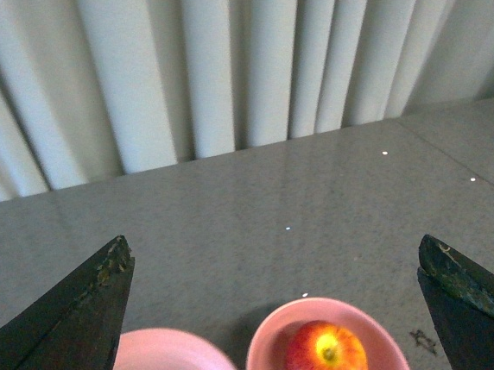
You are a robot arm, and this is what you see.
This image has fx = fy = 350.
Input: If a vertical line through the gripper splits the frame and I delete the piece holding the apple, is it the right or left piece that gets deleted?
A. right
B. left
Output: A
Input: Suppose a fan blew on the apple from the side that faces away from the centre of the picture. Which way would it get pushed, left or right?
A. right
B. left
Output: B
